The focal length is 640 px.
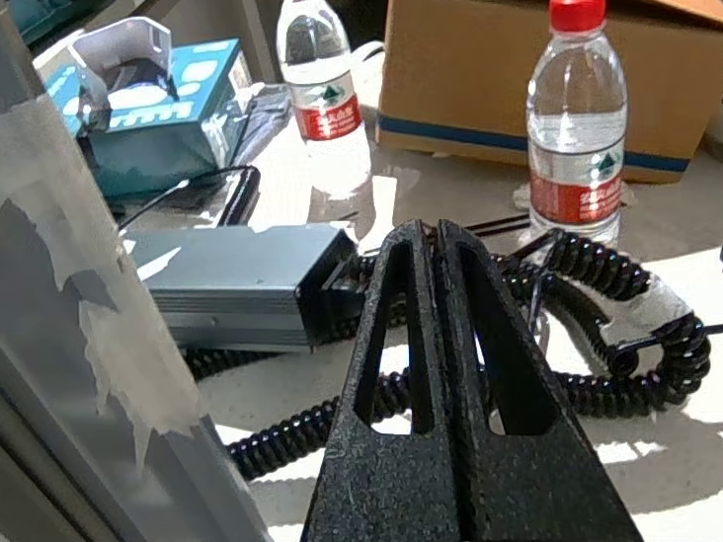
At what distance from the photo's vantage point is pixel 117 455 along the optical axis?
0.736 ft

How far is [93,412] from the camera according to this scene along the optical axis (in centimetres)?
21.0

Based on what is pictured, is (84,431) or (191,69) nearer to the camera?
(84,431)

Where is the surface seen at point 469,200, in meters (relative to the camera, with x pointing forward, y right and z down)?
(0.596, 0.102, -0.066)

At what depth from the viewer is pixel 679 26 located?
480 millimetres

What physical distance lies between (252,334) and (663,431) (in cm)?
27.3

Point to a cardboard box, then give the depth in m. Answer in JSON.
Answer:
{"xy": [473, 68], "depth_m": 0.520}

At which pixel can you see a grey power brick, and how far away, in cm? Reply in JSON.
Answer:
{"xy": [236, 283], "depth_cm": 43.1}

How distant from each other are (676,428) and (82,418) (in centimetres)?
34.3

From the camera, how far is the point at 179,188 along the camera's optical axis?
0.673m

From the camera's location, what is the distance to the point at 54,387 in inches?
7.56

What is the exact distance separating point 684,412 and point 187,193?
50.5 cm

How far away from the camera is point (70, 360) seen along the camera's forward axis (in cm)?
20.0

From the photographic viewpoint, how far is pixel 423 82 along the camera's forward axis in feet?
1.754

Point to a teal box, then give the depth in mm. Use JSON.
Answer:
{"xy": [166, 110], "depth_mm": 652}

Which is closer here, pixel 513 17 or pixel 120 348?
pixel 120 348

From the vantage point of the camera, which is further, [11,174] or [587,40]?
[587,40]

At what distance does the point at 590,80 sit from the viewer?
401 mm

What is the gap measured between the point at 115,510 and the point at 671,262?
17.13 inches

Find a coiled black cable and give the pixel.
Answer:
(682, 363)

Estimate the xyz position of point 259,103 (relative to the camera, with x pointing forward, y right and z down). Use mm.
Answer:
(794, -127, -210)
